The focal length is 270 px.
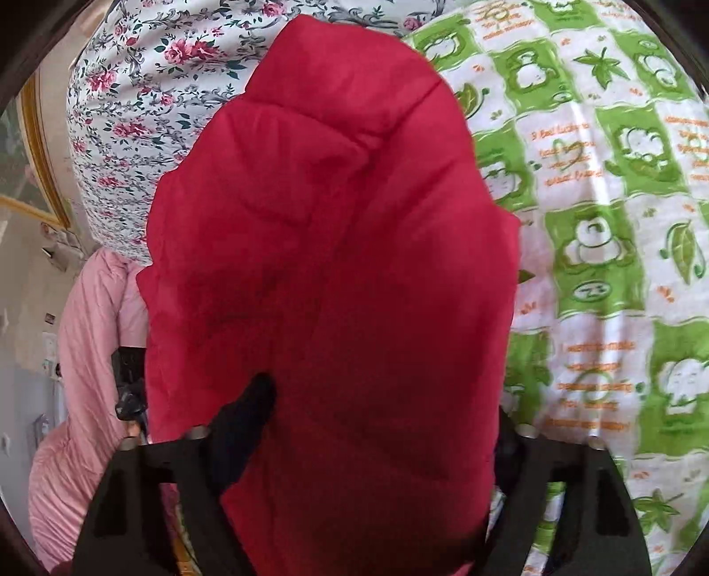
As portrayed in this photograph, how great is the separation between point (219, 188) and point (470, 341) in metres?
0.12

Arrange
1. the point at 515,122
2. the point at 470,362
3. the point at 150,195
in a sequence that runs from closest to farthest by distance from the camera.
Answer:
the point at 470,362 < the point at 515,122 < the point at 150,195

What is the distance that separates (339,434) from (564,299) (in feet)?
0.30

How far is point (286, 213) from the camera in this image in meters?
0.10

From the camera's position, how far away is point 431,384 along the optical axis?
7.1cm

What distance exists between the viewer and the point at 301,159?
8.8cm

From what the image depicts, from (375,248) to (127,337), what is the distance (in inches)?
34.63

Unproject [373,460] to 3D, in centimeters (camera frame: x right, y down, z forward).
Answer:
(0.4, 4.7, 7.3)

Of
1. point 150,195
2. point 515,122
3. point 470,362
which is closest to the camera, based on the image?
point 470,362

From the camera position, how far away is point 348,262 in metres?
0.09

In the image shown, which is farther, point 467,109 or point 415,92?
point 467,109

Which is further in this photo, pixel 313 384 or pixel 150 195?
pixel 150 195

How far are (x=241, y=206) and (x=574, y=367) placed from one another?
0.472 feet

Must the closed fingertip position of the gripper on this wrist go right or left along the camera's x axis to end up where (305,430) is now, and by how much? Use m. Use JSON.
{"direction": "left", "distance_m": 0.020}

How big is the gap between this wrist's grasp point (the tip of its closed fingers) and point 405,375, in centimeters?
5.9

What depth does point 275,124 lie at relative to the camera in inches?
3.45

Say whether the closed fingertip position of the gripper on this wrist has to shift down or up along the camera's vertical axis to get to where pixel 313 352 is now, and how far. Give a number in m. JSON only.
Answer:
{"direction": "up", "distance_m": 0.020}

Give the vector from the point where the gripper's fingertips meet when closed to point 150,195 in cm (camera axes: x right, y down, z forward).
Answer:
(-33.2, -20.8, 18.3)

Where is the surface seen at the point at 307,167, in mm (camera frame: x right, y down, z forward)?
(-19, -49, 89)

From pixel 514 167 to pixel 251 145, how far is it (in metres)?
0.12

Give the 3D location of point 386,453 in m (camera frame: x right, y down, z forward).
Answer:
(0.008, 0.044, 0.072)

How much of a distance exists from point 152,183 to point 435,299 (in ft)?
1.39

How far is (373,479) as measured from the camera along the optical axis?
71mm

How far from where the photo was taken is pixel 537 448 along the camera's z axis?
0.202 feet

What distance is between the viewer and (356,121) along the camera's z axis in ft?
0.26

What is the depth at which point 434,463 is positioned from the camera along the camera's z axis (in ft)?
0.21

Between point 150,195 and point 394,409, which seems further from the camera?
point 150,195
